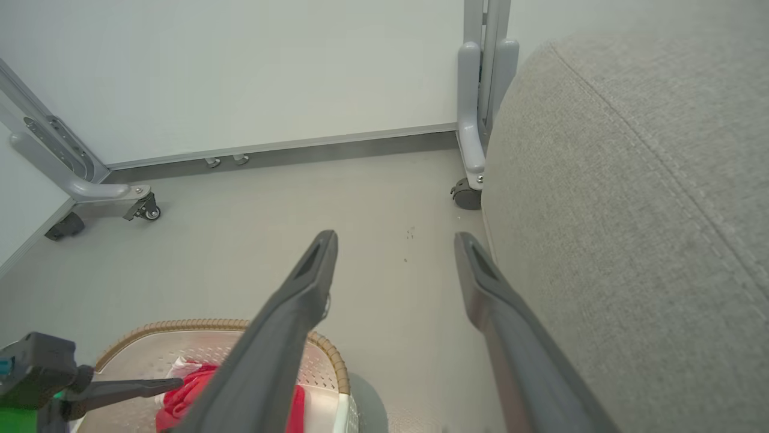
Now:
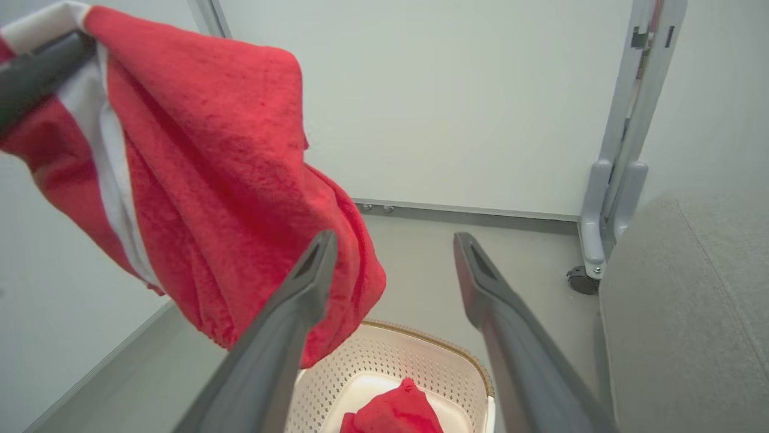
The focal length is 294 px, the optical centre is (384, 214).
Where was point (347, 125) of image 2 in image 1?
[133, 48]
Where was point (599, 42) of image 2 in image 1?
out of view
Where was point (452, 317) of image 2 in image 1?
hidden
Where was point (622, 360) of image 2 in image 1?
[512, 287]
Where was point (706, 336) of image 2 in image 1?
[633, 235]
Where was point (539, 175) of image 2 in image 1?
[402, 77]
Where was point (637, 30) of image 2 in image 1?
out of view
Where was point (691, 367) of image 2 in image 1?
[615, 297]
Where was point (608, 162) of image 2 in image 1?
[475, 45]
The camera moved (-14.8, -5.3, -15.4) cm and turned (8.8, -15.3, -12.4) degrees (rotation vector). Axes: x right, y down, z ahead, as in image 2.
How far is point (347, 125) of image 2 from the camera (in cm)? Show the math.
Match in image 1: (133, 48)
Lens distortion: too large to triangulate
Depth by eye ≈ 86.4 cm
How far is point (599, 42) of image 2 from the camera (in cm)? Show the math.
Match in image 1: out of view, so can't triangulate
Depth by eye ≈ 54.7 cm
